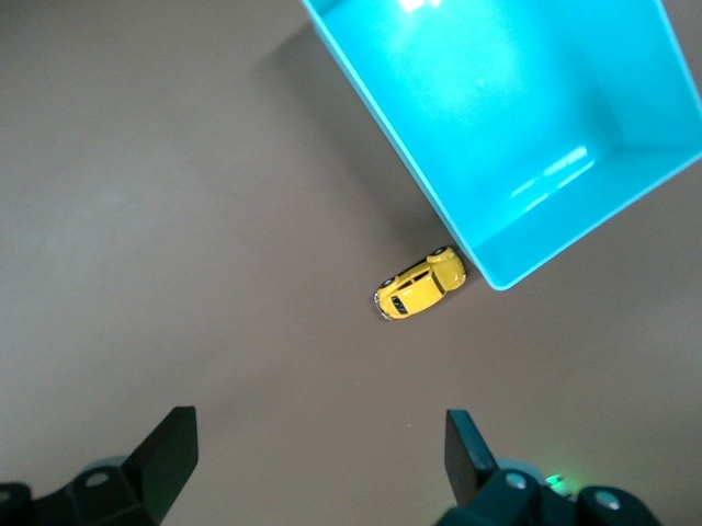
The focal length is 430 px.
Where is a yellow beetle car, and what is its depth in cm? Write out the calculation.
Pixel: (420, 285)
Edge pixels: (379, 311), (461, 261)
Span in the image = √((461 - 379)² + (311 - 261)²) = 96 px
True span ≈ 11.0 cm
Distance = focal length × true span / span in the image = 430 × 11.0 / 96 = 49.3 cm
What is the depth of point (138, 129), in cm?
42.9
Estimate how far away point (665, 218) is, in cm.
50.8
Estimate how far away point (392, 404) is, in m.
0.546
